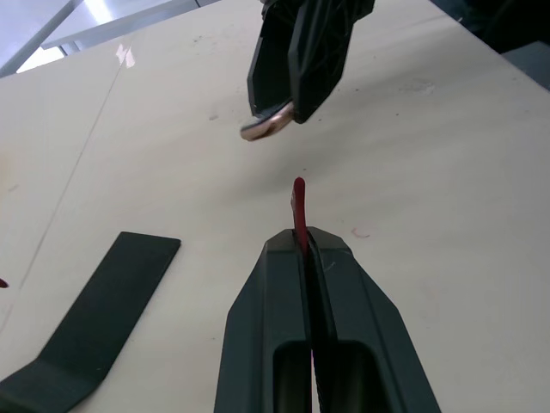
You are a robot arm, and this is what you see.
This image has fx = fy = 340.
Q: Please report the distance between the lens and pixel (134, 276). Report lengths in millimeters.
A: 219 mm
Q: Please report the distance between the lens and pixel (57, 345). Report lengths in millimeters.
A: 197 mm
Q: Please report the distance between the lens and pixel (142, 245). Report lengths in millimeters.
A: 237 mm
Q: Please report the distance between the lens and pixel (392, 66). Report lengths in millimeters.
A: 307 mm
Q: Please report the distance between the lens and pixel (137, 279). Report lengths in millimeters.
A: 216 mm
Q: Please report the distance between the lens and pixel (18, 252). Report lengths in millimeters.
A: 276 mm
